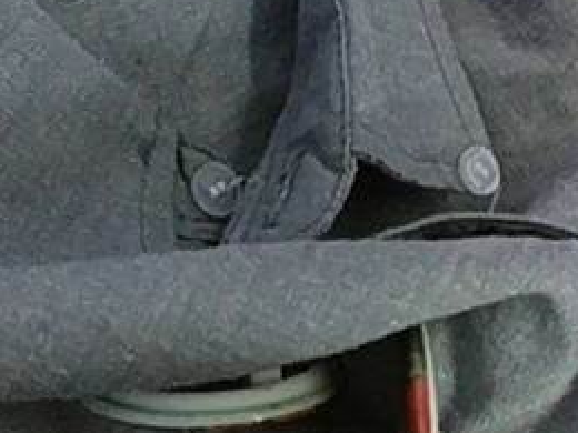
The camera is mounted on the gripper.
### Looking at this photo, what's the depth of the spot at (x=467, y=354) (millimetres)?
106 millimetres.

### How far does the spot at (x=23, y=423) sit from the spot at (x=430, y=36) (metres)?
0.121 metres.

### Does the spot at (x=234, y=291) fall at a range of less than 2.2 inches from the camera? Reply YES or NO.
NO.

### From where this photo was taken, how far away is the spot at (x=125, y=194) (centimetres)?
14.0 centimetres.

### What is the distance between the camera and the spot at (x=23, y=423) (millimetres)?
123 millimetres.

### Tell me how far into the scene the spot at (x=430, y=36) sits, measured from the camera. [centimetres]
17.0 centimetres.

